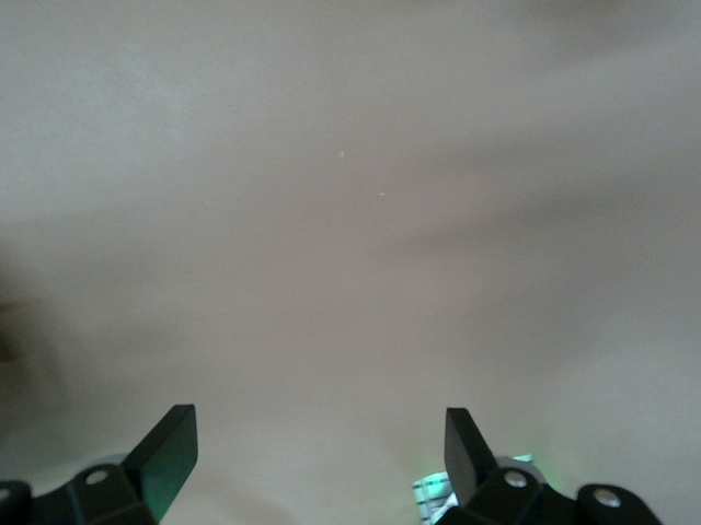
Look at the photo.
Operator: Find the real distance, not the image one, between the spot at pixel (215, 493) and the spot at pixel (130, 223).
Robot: 460 millimetres.
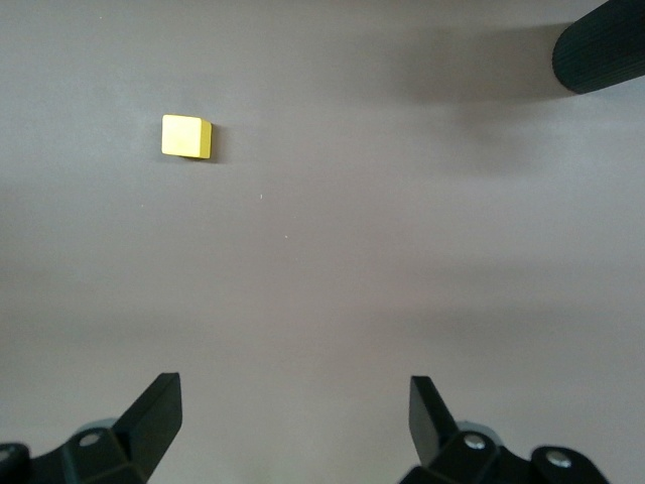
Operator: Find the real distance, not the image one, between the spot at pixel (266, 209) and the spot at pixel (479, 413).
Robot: 468 millimetres.
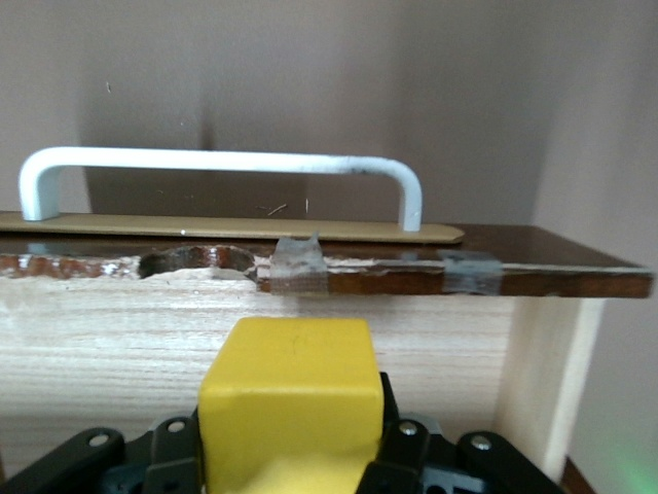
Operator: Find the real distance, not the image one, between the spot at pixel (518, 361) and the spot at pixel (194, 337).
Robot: 190 millimetres.
